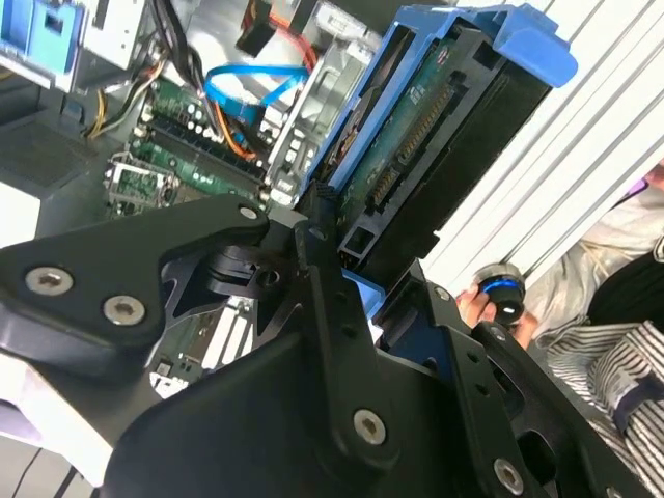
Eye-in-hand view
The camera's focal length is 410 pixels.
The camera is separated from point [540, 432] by 0.094 m.
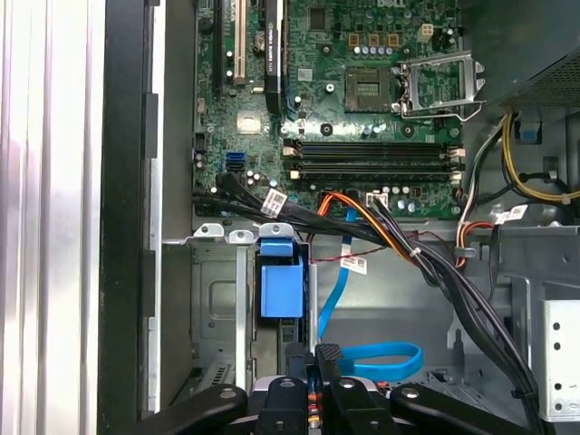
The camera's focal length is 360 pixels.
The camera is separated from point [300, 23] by 0.333 m.
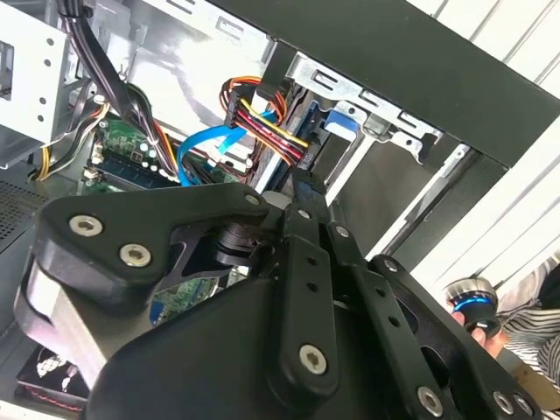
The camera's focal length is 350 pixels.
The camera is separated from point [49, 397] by 0.327 m.
